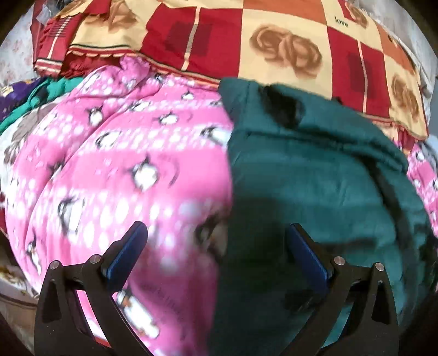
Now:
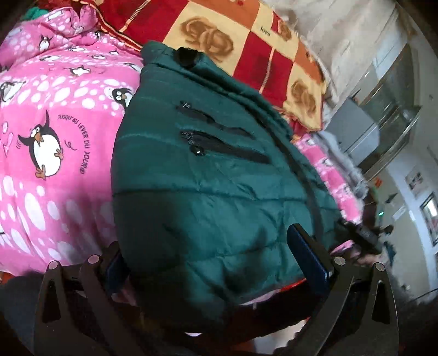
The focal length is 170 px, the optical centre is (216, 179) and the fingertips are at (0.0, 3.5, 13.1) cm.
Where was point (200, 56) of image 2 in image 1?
[301, 108]
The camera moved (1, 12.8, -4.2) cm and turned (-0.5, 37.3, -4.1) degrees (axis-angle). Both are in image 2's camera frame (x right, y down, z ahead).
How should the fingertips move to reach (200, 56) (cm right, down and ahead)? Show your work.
In image 1: (301, 108)
Lens distortion: too large to triangulate
Estimated depth ≈ 22.9 cm
Right of the camera ≈ -2.7 cm
Down from the camera ≈ -20.7 cm
From the fingertips = (right, down, depth) - fingertips = (-2.7, -20.7, 22.9) - (0.0, 3.5, 13.1) = (-2.7, -24.2, 9.8) cm
Would closing now pinch that exact spot? no
